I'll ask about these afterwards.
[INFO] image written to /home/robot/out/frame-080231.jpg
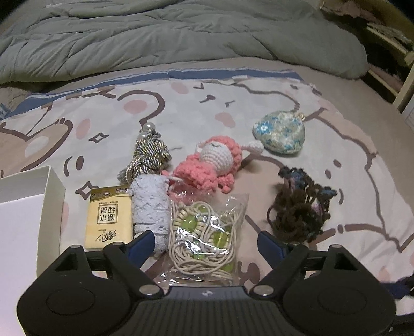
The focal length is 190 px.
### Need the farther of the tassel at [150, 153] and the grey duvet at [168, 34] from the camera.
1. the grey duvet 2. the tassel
1. the grey duvet

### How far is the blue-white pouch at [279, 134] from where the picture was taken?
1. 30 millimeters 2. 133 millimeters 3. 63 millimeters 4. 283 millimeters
4. 283 millimeters

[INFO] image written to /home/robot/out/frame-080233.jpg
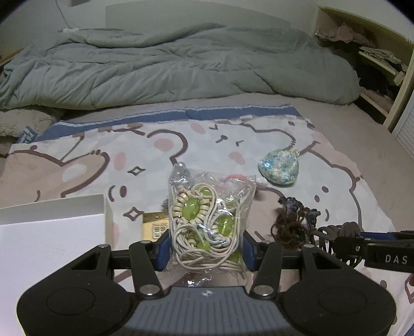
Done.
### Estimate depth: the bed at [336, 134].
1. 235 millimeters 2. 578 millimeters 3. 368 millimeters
2. 578 millimeters

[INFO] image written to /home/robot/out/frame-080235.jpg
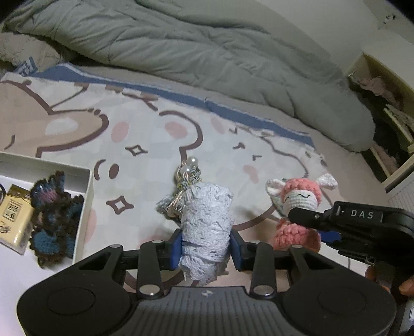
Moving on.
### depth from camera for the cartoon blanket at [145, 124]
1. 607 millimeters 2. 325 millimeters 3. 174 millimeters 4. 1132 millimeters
2. 325 millimeters

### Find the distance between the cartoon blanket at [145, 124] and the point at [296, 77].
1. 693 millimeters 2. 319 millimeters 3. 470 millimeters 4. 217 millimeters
1. 693 millimeters

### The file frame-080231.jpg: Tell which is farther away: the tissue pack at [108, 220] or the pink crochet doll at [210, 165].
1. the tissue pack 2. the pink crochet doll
2. the pink crochet doll

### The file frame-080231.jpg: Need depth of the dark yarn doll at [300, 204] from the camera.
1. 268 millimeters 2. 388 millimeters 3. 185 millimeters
3. 185 millimeters

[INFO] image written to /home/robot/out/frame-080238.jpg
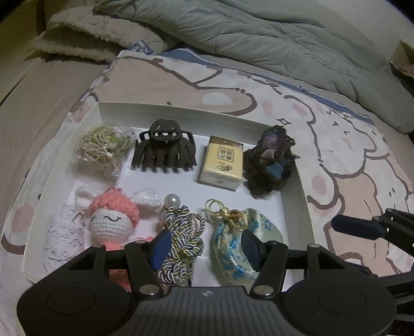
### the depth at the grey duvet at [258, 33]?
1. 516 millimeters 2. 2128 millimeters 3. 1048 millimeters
1. 516 millimeters

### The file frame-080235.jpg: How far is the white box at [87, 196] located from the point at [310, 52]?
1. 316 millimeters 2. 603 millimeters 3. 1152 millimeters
3. 1152 millimeters

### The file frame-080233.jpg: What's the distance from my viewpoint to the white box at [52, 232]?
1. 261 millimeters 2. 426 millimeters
1. 261 millimeters

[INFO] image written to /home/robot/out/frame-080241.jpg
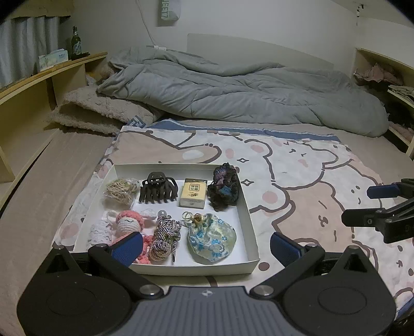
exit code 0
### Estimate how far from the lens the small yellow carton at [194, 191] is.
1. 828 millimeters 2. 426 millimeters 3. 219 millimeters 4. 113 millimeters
2. 426 millimeters

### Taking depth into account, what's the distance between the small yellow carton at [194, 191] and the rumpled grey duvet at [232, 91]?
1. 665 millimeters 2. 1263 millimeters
1. 665 millimeters

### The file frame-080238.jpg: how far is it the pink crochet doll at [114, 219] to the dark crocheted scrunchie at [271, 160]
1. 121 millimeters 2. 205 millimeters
2. 205 millimeters

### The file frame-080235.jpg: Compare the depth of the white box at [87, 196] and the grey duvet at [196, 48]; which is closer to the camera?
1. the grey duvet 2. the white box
2. the white box

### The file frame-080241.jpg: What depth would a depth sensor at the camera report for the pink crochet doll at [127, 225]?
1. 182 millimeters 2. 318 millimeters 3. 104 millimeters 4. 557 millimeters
2. 318 millimeters

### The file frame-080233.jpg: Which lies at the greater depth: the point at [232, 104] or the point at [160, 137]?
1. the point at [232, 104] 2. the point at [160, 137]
1. the point at [232, 104]

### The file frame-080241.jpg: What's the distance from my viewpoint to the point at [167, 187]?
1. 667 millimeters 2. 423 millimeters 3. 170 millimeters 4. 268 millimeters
2. 423 millimeters

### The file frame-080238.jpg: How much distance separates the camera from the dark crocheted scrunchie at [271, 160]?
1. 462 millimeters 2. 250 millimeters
2. 250 millimeters

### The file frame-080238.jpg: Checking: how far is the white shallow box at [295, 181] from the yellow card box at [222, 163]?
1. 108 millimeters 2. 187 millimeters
1. 108 millimeters

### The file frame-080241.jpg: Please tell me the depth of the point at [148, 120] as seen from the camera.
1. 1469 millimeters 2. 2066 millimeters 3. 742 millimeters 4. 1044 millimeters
3. 742 millimeters

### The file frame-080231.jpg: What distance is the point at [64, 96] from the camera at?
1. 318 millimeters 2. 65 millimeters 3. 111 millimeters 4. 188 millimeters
1. 318 millimeters

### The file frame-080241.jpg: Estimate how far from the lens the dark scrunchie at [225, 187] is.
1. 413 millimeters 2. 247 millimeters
1. 413 millimeters

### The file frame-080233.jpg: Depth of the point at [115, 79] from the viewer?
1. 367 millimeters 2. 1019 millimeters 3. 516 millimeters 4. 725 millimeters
3. 516 millimeters

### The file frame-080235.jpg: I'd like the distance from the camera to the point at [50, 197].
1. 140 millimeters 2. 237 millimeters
1. 140 millimeters

